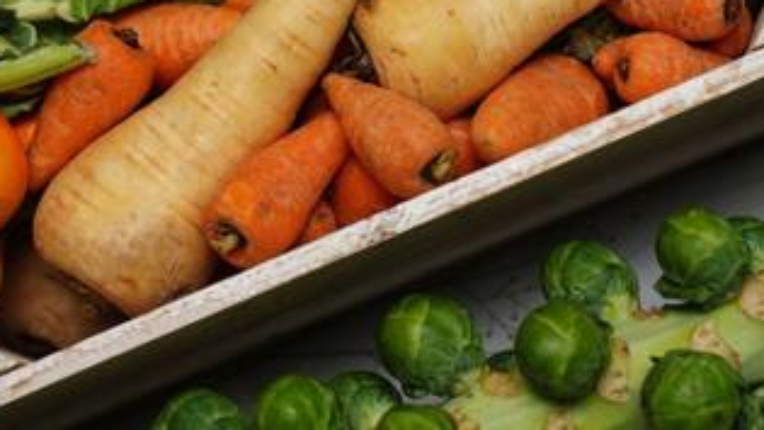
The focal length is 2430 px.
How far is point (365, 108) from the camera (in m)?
1.075
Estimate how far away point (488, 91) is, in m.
1.112
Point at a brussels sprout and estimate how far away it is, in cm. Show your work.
Location: (430, 343)
Opposite edges: (389, 312), (464, 372)
Apparent size = sqrt((464 - 389)^2 + (372 - 312)^2) = 96 px
True size ≈ 4.1 cm
Distance from the camera = focal length * true size / apparent size = 2430 * 4.1 / 96 = 103.8 cm
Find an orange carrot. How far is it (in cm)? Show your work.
Location: (88, 98)
Opposite edges: (30, 185), (134, 35)
Apparent size = sqrt((134 - 30)^2 + (185 - 35)^2) = 183 px
True size ≈ 8.3 cm
Distance from the camera = focal length * true size / apparent size = 2430 * 8.3 / 183 = 110.2 cm
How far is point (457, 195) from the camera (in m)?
1.025
